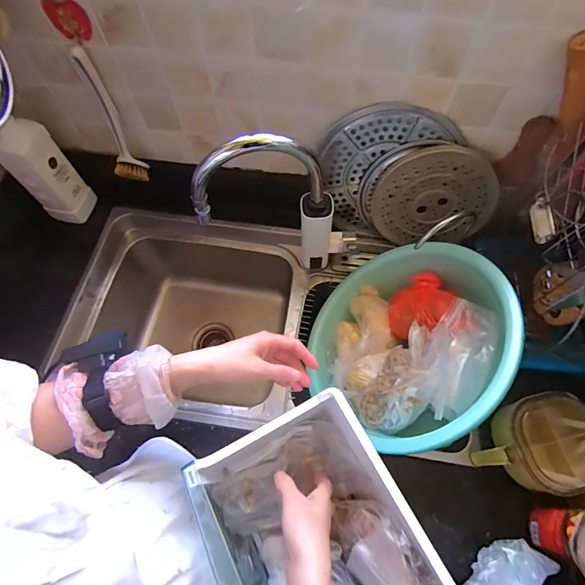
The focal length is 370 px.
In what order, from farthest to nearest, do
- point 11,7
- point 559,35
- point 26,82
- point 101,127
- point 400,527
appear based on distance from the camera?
1. point 101,127
2. point 26,82
3. point 11,7
4. point 559,35
5. point 400,527

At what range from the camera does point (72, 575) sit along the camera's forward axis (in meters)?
0.27

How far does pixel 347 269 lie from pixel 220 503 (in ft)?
1.65

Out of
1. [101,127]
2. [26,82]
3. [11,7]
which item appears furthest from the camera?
[101,127]

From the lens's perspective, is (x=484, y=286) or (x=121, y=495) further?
(x=484, y=286)

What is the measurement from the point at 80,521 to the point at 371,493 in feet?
1.07

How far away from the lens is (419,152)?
2.035ft

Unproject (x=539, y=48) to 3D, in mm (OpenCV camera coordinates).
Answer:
(324, -319, 473)

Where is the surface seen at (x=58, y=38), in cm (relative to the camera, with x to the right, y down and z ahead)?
(-34.6, -37.7, 56.0)

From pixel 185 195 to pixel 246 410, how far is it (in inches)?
19.29

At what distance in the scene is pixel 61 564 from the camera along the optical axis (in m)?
0.27

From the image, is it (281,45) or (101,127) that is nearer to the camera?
(281,45)

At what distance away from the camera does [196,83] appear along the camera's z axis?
0.59 metres

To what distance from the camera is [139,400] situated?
414 mm

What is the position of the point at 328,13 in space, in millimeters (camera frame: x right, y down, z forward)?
(48, -365, 483)

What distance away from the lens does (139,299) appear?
3.175 ft

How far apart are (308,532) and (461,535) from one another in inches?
13.17

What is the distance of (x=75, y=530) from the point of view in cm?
28.6

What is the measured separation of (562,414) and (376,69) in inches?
24.41

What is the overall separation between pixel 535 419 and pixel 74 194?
98.2 centimetres

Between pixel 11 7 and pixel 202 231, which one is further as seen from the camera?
pixel 202 231

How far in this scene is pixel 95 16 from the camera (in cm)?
52.6

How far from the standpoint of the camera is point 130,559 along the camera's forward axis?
1.005ft
